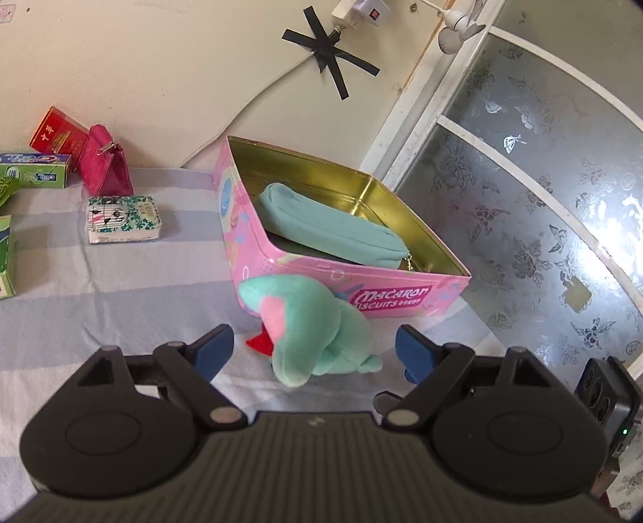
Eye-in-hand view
Prompt: Between pixel (412,206) and the striped cloth at (121,290), how far is it? If it isn't there, say 'null'.
Response: 621 millimeters

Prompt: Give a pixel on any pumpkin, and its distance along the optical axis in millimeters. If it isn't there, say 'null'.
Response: null

Prompt: how far away is pixel (469,70) from pixel (457,228)
Response: 369 millimeters

Prompt: Point to a pink tin, then give the depth in millimeters. If it isn't there, say 'null'.
Response: (402,298), 318 millimeters

Prompt: please estimate depth for the patterned box at (123,219)
If it isn't there, say 'null'.
Response: 235 millimeters

